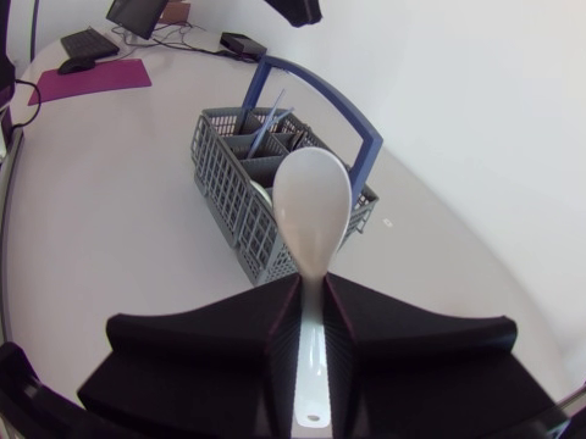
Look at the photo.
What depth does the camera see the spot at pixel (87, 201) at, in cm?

Estimated at 31.1 cm.

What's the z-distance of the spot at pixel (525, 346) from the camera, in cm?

Around 37.9 cm.

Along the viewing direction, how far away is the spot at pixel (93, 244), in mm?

Estimated at 278 mm.

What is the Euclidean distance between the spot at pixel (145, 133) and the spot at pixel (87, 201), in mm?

About 197 mm apart.

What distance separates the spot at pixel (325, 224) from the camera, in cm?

9.2 cm or so.

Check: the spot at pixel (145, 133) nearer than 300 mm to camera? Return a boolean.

false

